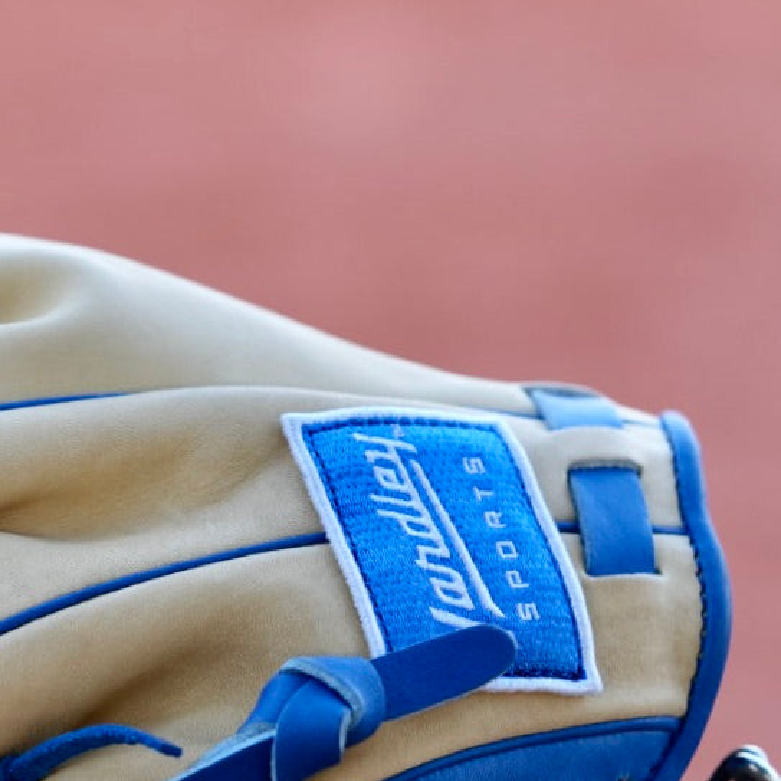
> Planning a pinch grasp on the blue patch at pixel (x=446, y=538): how wide is it? In metres, please.
0.046 m.
> Say how far the leather pull tab at pixel (x=312, y=729) is from the blue patch at pixel (x=446, y=538). In metres, please.
0.066 m.
